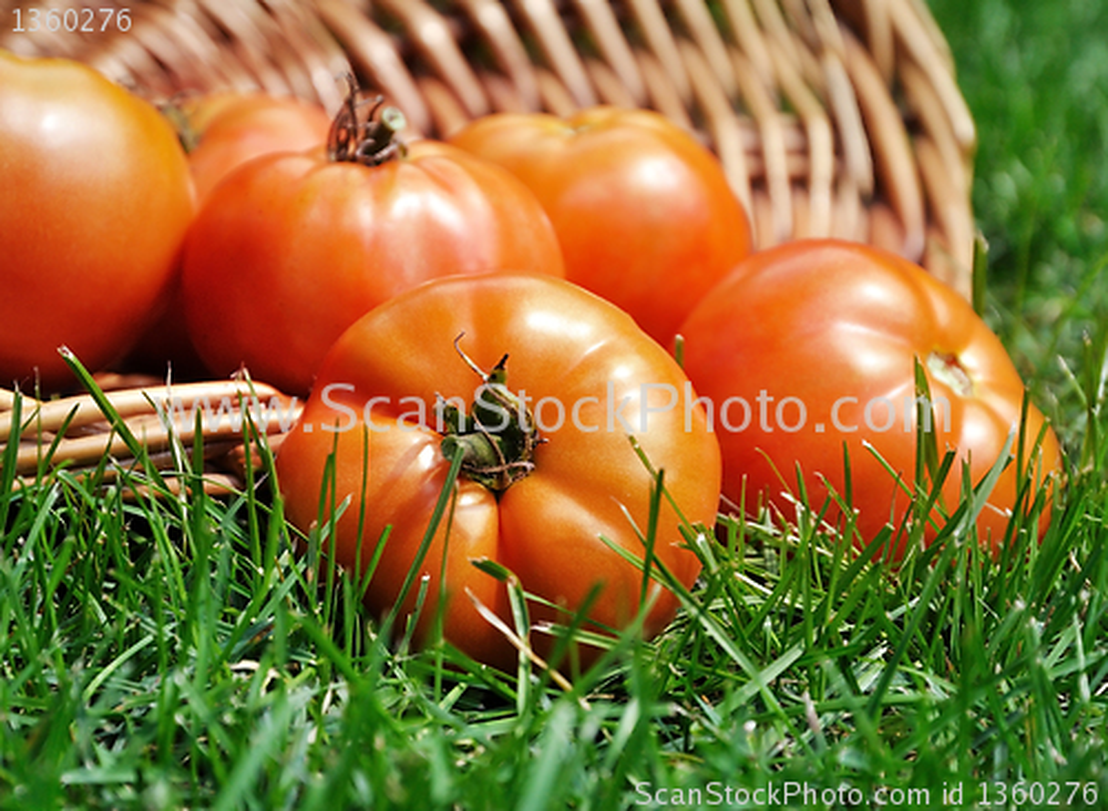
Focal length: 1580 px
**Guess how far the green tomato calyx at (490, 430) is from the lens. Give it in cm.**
29.8 cm.

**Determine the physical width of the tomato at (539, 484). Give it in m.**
0.081 m.

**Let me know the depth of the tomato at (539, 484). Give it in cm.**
30.0 cm.

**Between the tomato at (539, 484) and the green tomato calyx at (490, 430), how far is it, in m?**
0.014 m.

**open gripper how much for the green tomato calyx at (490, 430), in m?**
0.018 m.

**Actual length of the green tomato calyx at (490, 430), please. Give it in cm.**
3.1 cm.

